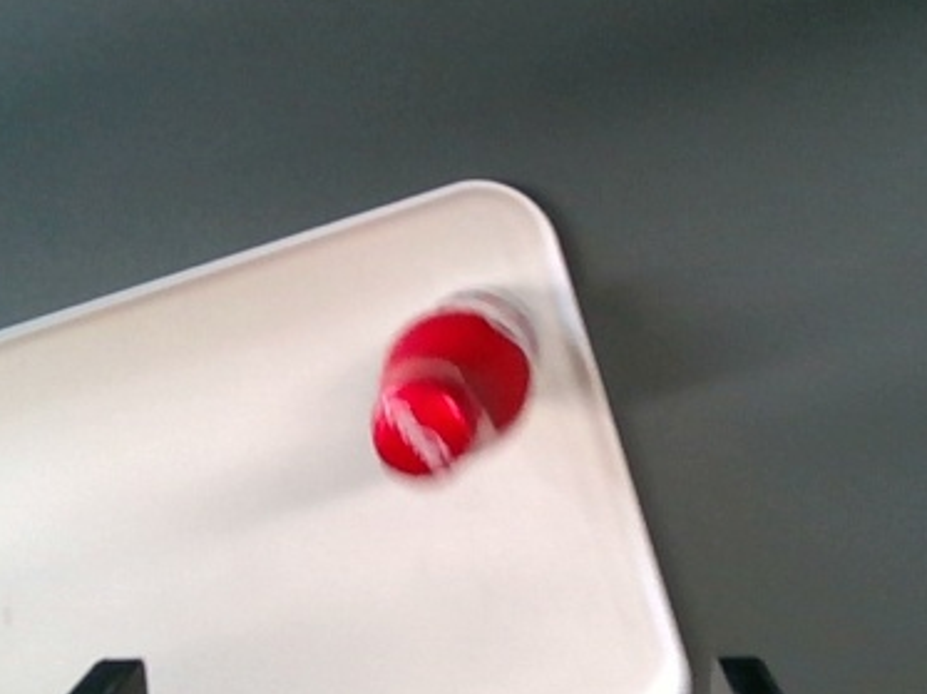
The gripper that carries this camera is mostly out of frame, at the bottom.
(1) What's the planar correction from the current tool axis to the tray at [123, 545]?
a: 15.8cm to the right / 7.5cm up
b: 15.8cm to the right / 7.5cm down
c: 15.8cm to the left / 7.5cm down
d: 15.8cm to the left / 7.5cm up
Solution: c
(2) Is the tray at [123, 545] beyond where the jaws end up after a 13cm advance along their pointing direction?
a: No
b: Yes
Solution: b
